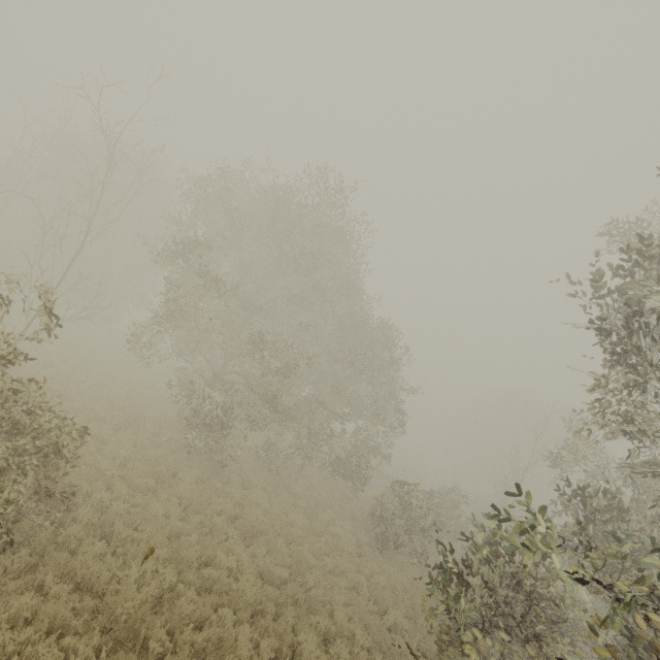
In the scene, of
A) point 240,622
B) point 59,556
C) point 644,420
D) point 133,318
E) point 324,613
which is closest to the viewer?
point 644,420

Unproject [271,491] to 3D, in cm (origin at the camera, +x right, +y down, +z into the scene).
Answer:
(-299, 827, 1691)

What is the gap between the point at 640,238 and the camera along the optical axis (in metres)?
5.17

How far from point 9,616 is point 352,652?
8.46m

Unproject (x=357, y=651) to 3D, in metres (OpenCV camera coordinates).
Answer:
(0.79, 9.29, 9.55)

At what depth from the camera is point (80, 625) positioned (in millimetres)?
6688

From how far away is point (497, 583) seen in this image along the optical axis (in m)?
7.89

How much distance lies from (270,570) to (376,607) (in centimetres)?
418

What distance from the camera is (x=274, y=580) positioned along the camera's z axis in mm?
10719

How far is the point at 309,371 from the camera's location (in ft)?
73.3

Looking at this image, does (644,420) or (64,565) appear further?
(64,565)

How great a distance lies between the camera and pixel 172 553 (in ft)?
31.3

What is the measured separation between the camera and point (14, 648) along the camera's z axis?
5.52 metres

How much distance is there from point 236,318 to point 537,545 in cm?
1594

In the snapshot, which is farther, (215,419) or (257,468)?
(257,468)

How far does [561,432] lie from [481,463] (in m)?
11.4

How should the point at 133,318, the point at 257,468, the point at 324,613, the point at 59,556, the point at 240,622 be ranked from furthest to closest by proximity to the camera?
the point at 133,318 > the point at 257,468 > the point at 324,613 > the point at 240,622 > the point at 59,556

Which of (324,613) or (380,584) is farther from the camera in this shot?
(380,584)

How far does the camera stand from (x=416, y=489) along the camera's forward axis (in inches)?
683

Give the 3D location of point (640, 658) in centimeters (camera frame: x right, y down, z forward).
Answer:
(575, 607, 610)

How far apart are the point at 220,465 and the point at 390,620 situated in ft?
30.7

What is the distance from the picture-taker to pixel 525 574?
692cm
